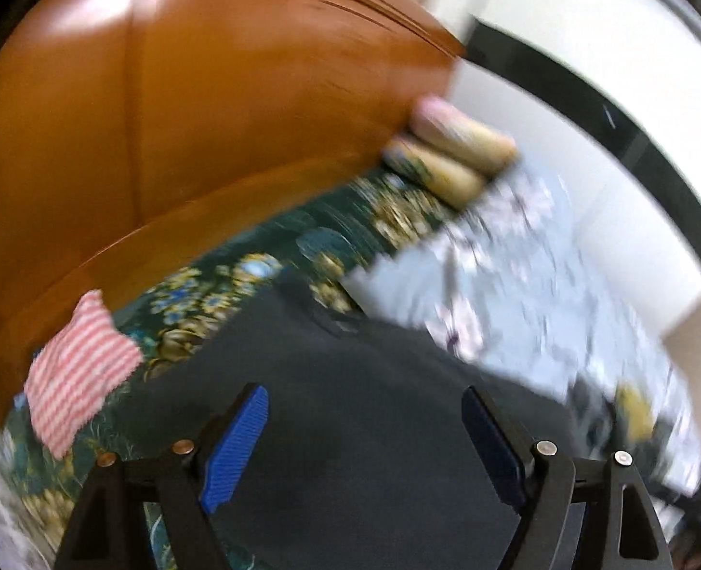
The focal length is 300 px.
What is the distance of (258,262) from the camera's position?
53.6cm

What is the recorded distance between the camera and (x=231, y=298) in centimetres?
46.7

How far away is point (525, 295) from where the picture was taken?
1.948ft

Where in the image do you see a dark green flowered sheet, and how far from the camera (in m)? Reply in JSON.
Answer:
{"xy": [222, 299], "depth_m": 0.460}

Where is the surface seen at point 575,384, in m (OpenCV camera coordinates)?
(0.503, 0.213, 0.494)

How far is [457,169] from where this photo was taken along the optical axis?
85.9cm

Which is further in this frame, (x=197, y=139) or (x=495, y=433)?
(x=197, y=139)

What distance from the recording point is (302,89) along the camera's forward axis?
45.3 centimetres

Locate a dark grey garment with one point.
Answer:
(357, 400)

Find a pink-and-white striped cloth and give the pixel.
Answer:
(77, 371)

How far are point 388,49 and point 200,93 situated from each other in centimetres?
49.0

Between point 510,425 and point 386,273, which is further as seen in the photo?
point 386,273

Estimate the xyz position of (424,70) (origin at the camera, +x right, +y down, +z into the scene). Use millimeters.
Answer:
(228, -693, 750)

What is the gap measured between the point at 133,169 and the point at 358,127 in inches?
21.78

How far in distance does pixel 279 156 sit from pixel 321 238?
7.75 inches

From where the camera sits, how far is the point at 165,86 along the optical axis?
25.3cm

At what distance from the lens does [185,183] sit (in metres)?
0.386

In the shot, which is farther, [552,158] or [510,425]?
[552,158]

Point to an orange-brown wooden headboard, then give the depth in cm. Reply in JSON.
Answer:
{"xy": [188, 87], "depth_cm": 28.2}

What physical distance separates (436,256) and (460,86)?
1258mm

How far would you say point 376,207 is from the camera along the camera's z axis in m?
0.795
